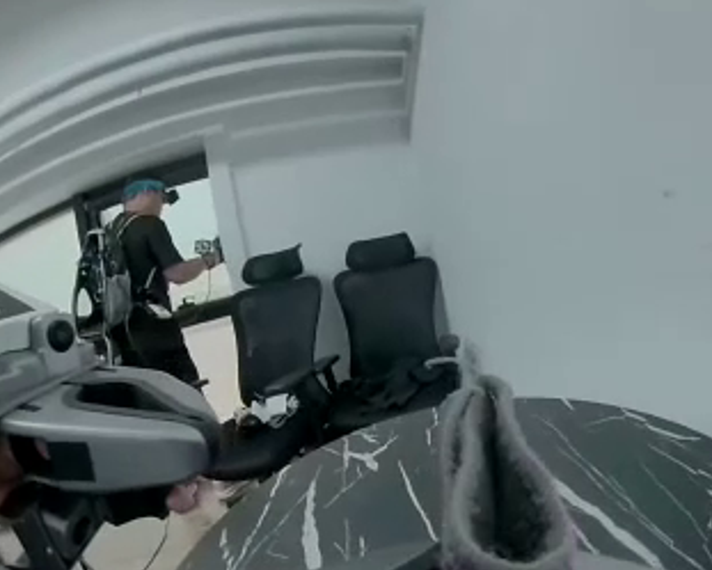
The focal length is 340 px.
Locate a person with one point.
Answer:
(147,278)

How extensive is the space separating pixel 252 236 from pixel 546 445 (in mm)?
1684

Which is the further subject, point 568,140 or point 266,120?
point 266,120

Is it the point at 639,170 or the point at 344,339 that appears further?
the point at 344,339

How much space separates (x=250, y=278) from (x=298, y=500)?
4.529 feet

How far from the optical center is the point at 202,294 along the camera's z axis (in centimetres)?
212.2

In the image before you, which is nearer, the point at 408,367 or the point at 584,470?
the point at 584,470

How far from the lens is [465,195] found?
1.15 m

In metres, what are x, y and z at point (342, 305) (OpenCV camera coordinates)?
(-0.066, 0.095, 1.699)

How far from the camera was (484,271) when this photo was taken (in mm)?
1072

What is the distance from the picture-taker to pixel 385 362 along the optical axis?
1597 millimetres

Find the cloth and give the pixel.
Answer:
(495, 561)

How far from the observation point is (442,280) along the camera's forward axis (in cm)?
151.6

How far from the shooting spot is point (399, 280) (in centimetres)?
164.9

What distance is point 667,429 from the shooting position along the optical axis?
1.088 feet

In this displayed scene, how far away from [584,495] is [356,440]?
1.358 ft

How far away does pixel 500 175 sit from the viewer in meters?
0.90

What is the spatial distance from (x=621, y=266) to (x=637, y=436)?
0.29 m

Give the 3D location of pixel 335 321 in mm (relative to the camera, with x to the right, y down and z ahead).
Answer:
(-103, 174, 1750)
